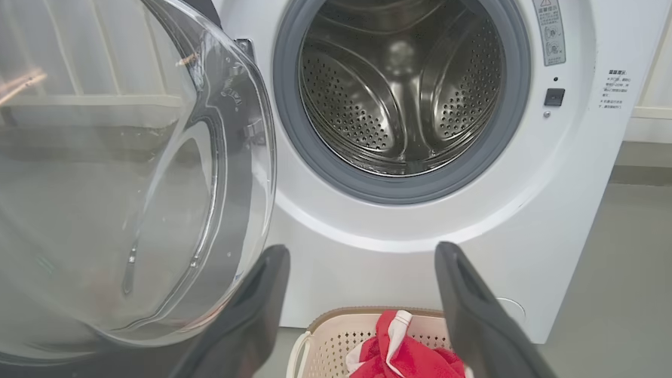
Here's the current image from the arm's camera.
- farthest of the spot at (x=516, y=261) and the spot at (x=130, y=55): spot at (x=516, y=261)
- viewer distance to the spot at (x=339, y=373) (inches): 22.8
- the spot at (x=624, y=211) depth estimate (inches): 41.3
